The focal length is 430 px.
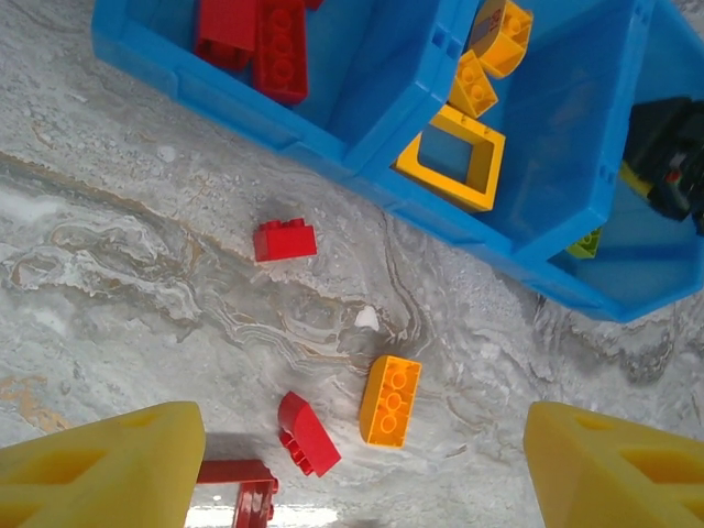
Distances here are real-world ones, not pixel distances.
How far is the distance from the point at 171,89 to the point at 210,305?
129 millimetres

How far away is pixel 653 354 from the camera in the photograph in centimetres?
52.2

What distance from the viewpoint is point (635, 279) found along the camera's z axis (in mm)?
386

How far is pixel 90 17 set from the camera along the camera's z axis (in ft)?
0.808

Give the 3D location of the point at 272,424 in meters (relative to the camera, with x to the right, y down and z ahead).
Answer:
(-0.058, 0.108, 0.293)

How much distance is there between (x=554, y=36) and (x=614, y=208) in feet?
0.561

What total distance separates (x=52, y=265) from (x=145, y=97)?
0.368 ft

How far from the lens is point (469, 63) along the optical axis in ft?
1.151

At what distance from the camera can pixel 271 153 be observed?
0.973 ft

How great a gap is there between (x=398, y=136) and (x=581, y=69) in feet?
0.660

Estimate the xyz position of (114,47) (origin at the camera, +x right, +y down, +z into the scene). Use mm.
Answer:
(-118, -106, 208)

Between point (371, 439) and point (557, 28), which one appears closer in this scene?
point (371, 439)

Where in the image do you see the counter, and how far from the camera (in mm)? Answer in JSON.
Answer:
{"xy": [132, 286], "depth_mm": 254}

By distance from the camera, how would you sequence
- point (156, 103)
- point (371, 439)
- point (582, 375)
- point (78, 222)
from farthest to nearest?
point (582, 375) > point (371, 439) > point (156, 103) > point (78, 222)

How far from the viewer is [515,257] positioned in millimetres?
326

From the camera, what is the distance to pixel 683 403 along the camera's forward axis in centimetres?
55.2

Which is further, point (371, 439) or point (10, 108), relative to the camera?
point (371, 439)

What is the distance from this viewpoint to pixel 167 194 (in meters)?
0.265
